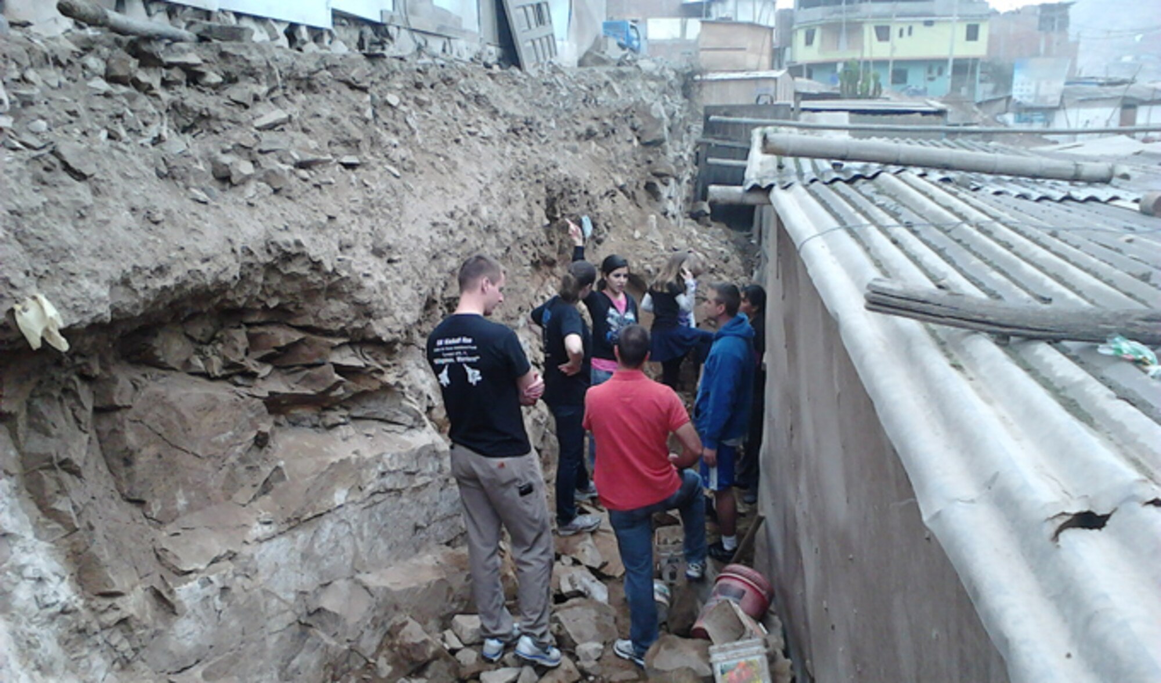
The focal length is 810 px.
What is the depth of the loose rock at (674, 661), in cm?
414.1
